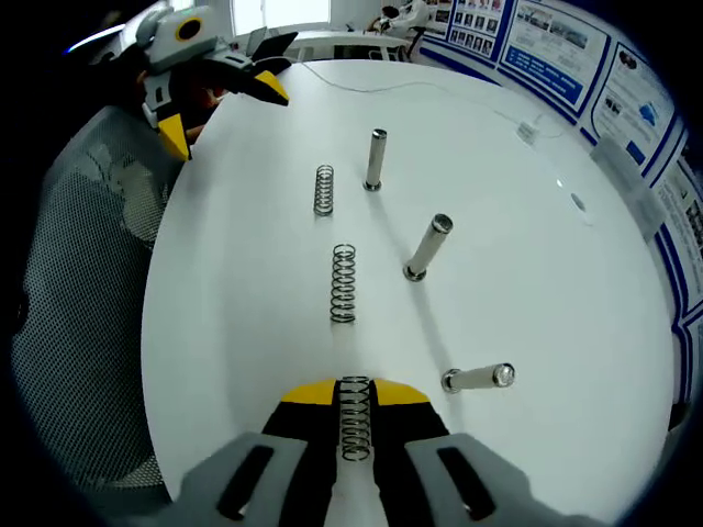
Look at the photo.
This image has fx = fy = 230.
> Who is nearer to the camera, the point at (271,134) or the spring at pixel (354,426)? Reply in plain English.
When the point at (271,134) and the spring at pixel (354,426) are compared by distance to the camera, the closer is the spring at pixel (354,426).
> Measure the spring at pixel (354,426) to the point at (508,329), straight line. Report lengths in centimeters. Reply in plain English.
Measured point to point, the spring at pixel (354,426) and the point at (508,329) are 13.1 cm apart.
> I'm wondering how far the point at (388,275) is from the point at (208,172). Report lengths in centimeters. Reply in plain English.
distance from the point at (208,172) to the point at (388,275) is roughly 23.2 cm
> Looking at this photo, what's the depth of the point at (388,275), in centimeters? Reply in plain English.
From the viewpoint of this photo, the point at (388,275) is 16.3 cm away.
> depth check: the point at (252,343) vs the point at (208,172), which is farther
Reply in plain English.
Seen from the camera, of the point at (252,343) and the point at (208,172) the further one is the point at (208,172).
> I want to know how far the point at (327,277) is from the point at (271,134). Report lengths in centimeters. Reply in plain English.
distance from the point at (327,277) to the point at (271,134) is roughly 21.8 cm
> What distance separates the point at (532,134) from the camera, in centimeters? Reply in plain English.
The depth of the point at (532,134) is 28.4 cm.
